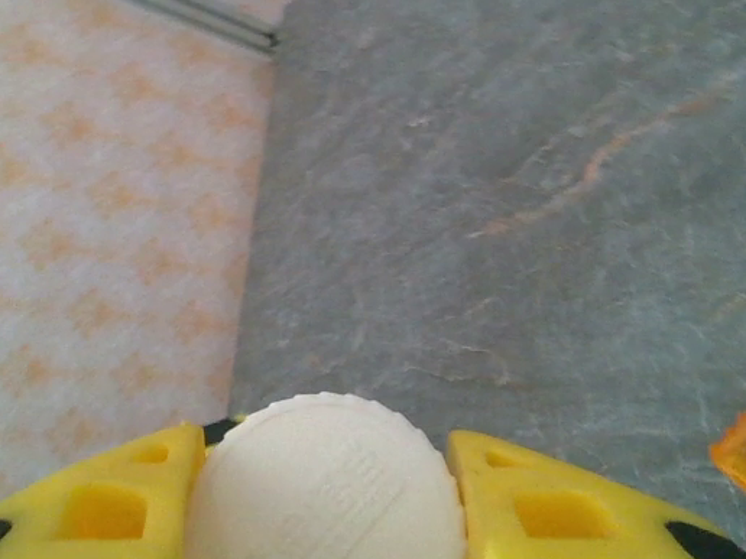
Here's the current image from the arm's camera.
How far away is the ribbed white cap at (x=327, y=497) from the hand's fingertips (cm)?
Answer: Something like 2.3 cm.
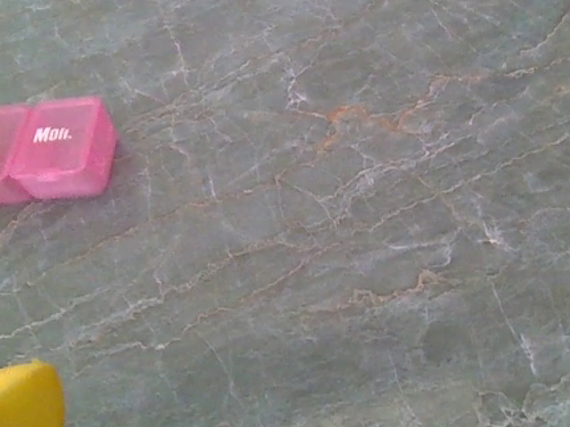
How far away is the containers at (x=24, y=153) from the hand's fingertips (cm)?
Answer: Something like 15.5 cm.
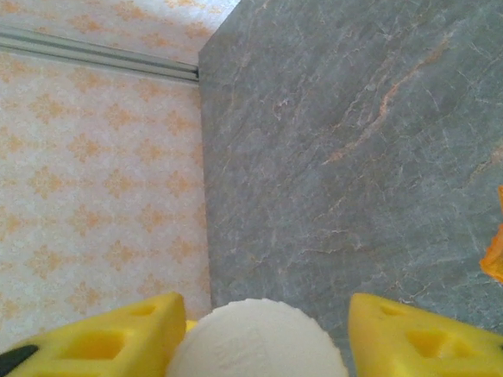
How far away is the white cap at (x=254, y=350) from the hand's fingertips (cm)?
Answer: Something like 1.9 cm.
